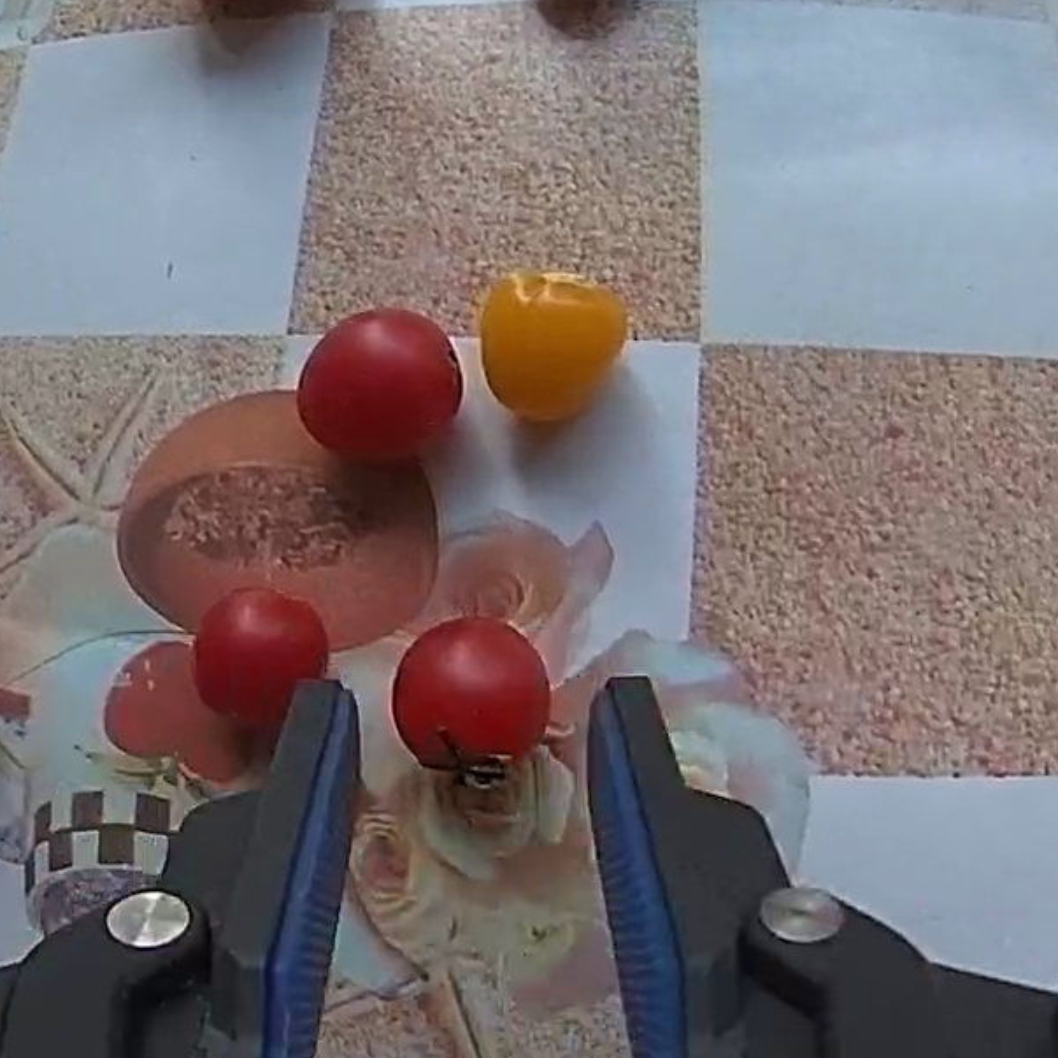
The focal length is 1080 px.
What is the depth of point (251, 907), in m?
0.076
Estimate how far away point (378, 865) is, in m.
0.152
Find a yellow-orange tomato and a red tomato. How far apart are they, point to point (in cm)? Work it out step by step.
Yellow-orange tomato: pixel (557, 334), depth ≈ 14.8 cm
Red tomato: pixel (381, 381), depth ≈ 15.0 cm
Gap across the image ≈ 2.5 cm
Depth gap = 15.0 − 14.8 = 0.2 cm
Straight-line distance = √(gap across the image² + depth gap²) = √(2.5² + 0.2²) = 2.5 cm
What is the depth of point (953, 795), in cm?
14.0
